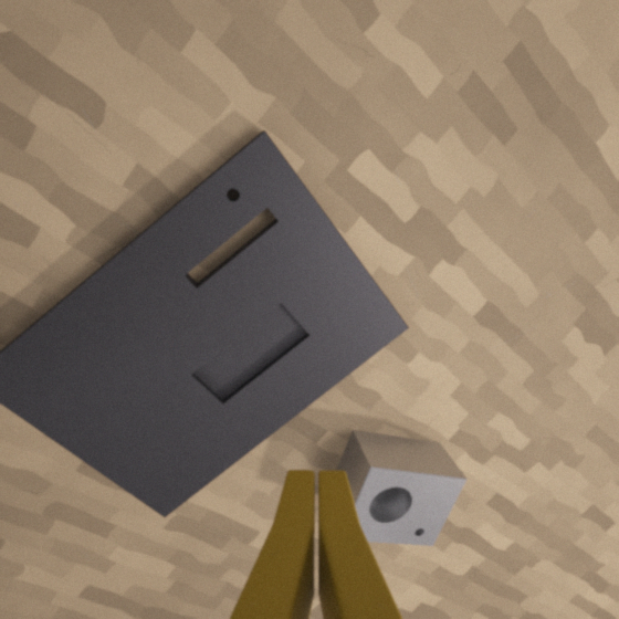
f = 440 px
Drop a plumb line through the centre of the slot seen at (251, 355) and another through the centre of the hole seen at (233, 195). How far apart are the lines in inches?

3.3

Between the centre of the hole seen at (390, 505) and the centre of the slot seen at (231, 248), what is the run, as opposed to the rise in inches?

7.0

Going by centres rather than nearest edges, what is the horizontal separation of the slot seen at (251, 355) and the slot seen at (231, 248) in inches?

2.3

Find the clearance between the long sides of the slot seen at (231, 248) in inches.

0.3

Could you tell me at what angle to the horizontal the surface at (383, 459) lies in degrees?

90

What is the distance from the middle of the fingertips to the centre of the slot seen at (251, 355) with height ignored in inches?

0.7

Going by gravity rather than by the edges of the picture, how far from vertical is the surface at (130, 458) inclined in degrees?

90

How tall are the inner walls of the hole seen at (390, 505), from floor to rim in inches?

0.7

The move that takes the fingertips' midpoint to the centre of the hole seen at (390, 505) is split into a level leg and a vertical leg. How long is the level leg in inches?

5.2

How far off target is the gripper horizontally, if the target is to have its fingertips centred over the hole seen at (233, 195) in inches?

2.8

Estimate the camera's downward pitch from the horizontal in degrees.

66

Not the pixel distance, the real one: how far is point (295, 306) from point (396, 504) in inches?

5.8

